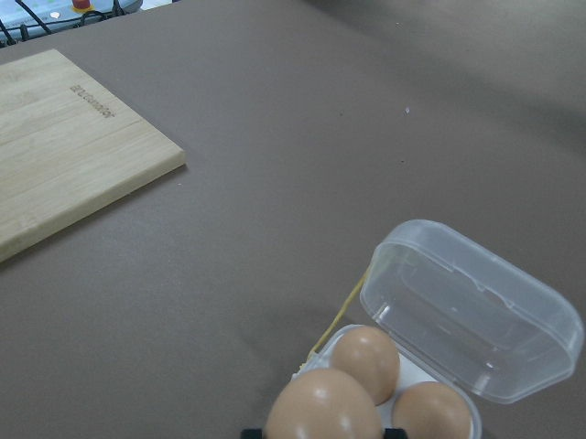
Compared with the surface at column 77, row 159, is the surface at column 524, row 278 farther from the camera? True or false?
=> false
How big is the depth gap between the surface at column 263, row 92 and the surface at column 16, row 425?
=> 10.2 in
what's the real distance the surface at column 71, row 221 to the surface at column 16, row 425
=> 6.2 in
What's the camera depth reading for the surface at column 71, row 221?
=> 13.7 in
